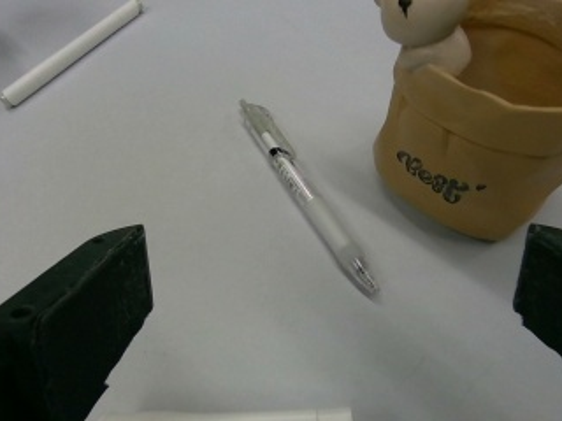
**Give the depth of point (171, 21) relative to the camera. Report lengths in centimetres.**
33.3 centimetres.

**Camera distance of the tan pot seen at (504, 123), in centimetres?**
11.8 centimetres.

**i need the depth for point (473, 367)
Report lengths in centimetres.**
14.2 centimetres.

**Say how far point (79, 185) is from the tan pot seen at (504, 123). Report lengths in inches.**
8.8 inches.

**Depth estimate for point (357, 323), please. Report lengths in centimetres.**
15.9 centimetres.

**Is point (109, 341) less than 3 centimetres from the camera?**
No.

